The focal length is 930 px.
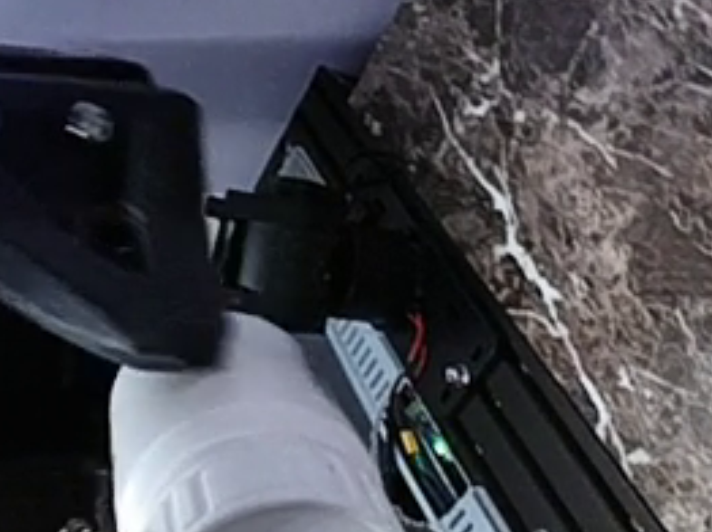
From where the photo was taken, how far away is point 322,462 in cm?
9.9

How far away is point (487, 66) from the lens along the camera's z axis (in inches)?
23.00

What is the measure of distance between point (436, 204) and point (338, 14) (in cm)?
19.7

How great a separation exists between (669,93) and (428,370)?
228mm

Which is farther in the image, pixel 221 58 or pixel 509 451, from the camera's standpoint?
pixel 221 58

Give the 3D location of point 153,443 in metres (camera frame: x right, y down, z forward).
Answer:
(-0.024, 0.022, 0.109)

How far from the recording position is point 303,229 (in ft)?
1.699

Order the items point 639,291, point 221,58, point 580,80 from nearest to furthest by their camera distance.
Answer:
point 639,291, point 580,80, point 221,58

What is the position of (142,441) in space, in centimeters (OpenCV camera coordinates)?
(-2.6, 2.2, 11.2)

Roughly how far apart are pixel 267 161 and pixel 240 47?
116mm

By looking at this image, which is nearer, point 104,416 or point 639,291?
point 104,416

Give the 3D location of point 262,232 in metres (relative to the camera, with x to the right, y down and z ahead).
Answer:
(-0.052, -0.019, 0.515)

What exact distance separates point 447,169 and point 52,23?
298 millimetres

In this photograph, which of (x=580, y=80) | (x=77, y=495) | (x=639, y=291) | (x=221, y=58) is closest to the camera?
(x=77, y=495)

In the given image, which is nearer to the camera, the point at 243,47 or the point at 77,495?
the point at 77,495

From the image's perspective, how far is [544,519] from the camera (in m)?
0.495

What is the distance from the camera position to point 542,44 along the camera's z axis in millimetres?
546

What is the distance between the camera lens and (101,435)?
18.7 cm

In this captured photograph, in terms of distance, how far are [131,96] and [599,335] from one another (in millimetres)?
375

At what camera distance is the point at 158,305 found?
0.411 ft

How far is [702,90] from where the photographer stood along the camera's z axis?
450 mm

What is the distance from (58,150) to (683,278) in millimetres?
365

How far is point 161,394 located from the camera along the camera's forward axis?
11.8 centimetres
